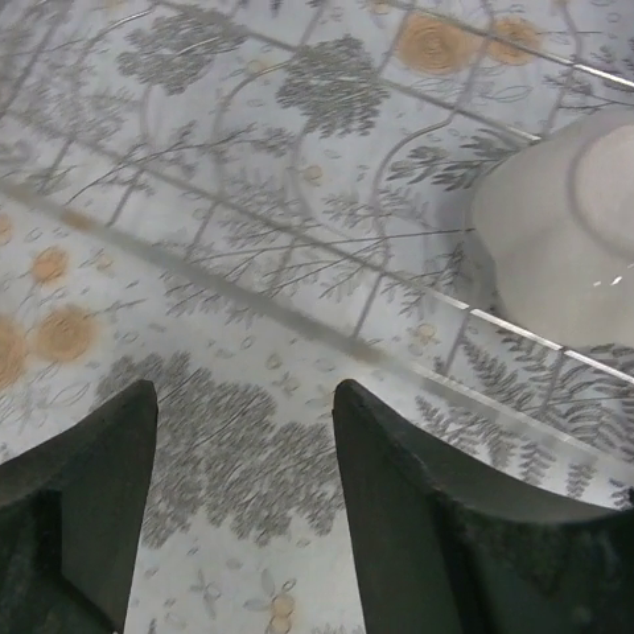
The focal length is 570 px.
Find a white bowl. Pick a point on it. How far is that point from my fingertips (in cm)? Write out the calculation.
Where the fingertips would meet: at (244, 394), depth: about 14.9 cm
White bowl: at (613, 211), depth: about 19.0 cm
Forward = object depth - fingertip depth = 19.0 - 14.9 = 4.1 cm
Right of the fingertips: about 12.4 cm
Down from the fingertips: about -5.6 cm
Straight-line distance = sqrt(forward^2 + right^2 + down^2) = sqrt(4.1^2 + 12.4^2 + (-5.6)^2) = 14.2 cm
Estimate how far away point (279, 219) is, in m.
0.294
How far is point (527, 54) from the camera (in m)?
0.304
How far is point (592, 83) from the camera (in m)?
0.296
